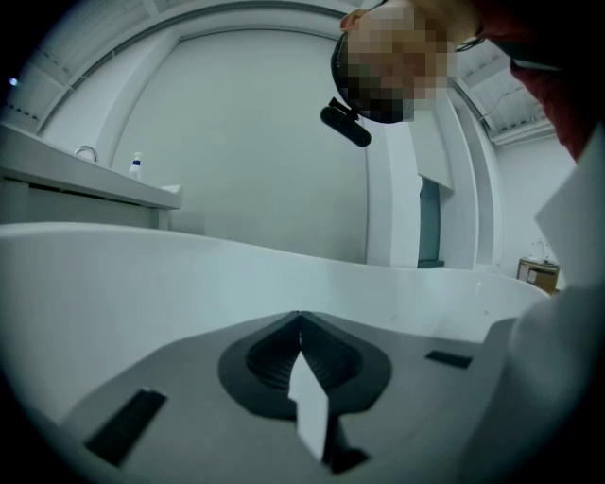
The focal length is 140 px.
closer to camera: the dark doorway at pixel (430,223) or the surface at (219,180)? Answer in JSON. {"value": "surface at (219,180)"}
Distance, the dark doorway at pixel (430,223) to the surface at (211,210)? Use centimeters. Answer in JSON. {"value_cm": 146.2}
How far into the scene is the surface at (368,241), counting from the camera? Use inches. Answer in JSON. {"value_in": 29.7}
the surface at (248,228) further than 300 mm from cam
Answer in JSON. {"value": true}
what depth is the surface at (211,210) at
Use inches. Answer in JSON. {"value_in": 22.6}
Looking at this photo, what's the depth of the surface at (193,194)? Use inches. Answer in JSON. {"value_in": 21.6}
